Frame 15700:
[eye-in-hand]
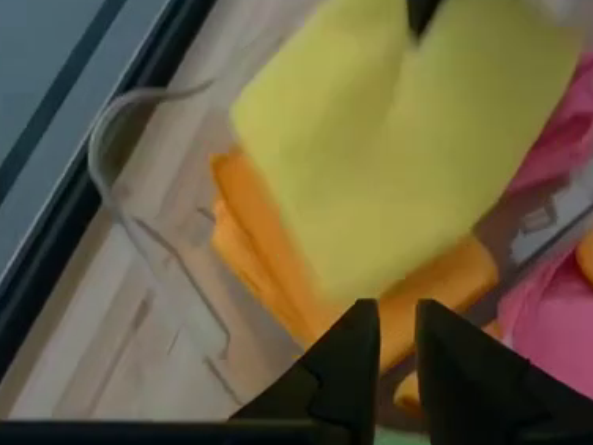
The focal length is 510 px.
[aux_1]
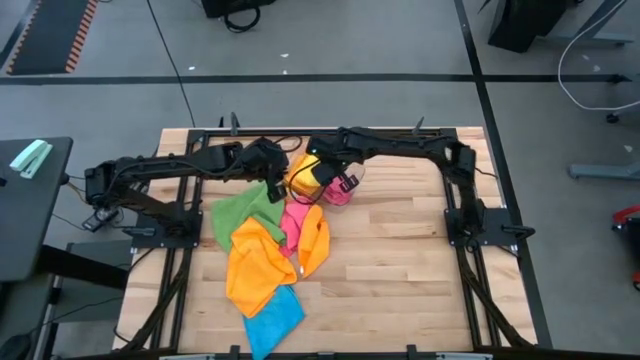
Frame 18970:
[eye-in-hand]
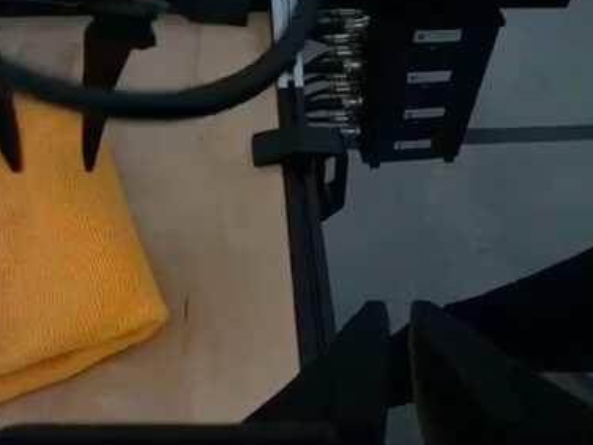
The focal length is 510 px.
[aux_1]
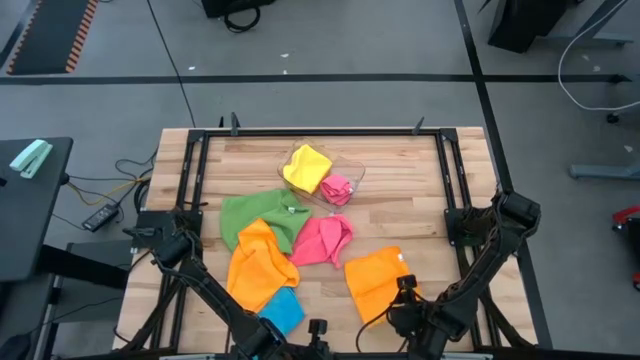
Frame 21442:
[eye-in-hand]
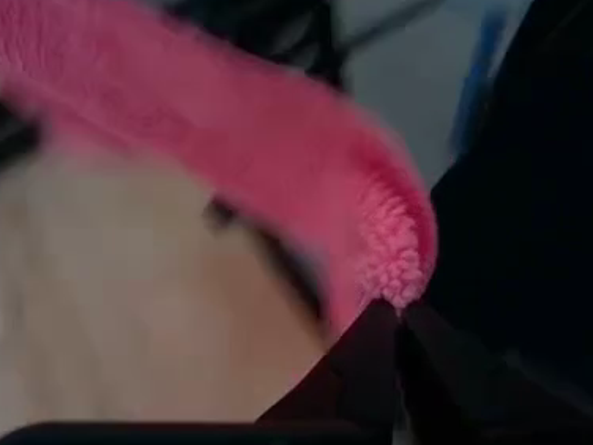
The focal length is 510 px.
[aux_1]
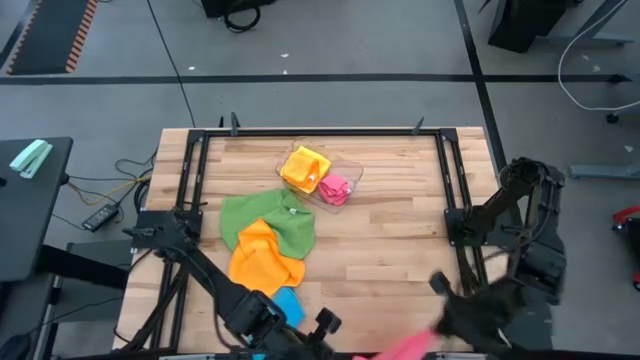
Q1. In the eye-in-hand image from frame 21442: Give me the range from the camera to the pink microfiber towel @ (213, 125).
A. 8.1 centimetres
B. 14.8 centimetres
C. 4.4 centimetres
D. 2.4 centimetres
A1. B.

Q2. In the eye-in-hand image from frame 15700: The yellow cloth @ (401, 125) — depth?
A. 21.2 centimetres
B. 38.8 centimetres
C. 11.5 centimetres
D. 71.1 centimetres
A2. A.

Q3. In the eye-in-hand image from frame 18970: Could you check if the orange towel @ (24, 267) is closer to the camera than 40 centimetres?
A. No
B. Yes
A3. B.

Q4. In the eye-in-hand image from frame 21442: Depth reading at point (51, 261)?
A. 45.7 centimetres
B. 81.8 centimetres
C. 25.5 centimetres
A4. A.

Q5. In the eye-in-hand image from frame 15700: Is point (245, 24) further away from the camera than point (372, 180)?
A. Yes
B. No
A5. A.

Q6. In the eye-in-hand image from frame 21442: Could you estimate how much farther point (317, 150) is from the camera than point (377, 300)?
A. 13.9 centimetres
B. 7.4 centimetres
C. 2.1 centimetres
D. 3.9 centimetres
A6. D.

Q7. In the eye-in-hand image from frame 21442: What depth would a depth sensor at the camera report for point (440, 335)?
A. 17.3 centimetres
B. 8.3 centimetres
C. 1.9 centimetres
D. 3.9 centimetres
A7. B.

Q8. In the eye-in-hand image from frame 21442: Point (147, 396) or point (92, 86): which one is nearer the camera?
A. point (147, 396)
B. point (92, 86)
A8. B.

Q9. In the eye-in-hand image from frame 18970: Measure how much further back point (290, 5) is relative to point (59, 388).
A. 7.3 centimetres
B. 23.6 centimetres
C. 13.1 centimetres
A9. C.

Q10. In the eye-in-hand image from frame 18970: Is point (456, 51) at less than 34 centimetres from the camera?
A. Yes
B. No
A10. B.

